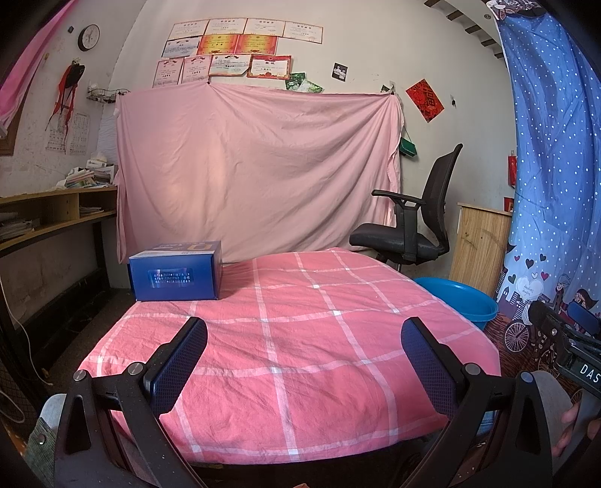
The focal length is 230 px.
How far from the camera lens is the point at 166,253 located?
324 millimetres

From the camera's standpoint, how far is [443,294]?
608 millimetres

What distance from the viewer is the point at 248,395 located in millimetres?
186

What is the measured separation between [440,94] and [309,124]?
4.379ft

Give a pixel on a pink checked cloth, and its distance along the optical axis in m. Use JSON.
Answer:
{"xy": [300, 338], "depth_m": 0.275}

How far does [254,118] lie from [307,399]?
1.416 meters

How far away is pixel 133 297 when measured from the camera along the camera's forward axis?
48.11 inches

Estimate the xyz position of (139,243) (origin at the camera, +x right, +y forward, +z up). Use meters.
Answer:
(-0.971, 1.140, 0.063)

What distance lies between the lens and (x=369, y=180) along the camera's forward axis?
1410mm

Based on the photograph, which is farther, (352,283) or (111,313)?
(111,313)

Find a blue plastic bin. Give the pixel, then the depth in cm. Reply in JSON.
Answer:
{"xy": [460, 302], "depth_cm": 57.2}

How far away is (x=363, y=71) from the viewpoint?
1.242 meters

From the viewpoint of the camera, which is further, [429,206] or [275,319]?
[429,206]

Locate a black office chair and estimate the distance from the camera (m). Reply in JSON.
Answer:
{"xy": [409, 222], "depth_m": 0.836}

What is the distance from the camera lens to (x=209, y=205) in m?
1.259

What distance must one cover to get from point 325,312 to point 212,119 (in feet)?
4.357

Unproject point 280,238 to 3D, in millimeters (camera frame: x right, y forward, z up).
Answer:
(-127, 1401, 94)

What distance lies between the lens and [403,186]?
151.4 cm

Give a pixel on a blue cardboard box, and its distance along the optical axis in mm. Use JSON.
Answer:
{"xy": [176, 270], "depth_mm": 314}

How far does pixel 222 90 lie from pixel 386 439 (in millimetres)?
1619

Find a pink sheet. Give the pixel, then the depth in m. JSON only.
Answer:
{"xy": [255, 169], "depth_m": 1.279}

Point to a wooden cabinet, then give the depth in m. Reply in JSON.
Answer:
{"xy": [480, 244], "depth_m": 0.768}
